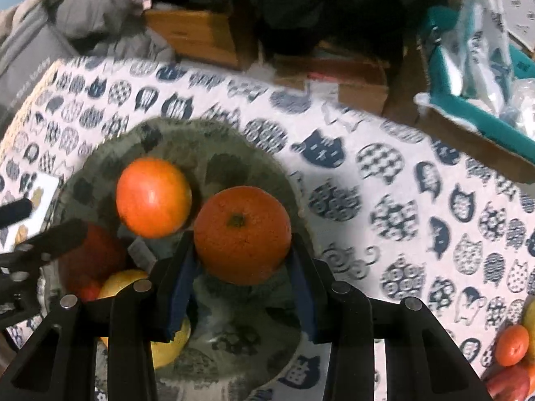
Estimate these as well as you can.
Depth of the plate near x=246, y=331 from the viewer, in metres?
Looks like 0.171 m.
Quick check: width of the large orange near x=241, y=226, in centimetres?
Looks like 4.1 cm.
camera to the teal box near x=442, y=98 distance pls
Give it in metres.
Depth: 0.257 m.
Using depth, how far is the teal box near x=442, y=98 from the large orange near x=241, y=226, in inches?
Roughly 13.6 in.
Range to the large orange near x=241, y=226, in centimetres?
The large orange near x=241, y=226 sits about 9.6 cm away.
